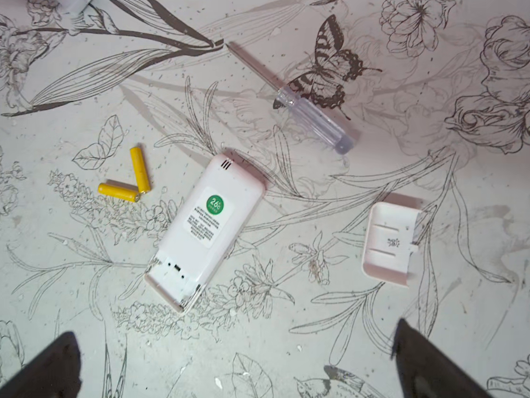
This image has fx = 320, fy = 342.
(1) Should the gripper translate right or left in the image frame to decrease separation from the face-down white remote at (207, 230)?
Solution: left
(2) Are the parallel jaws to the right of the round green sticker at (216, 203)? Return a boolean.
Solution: true
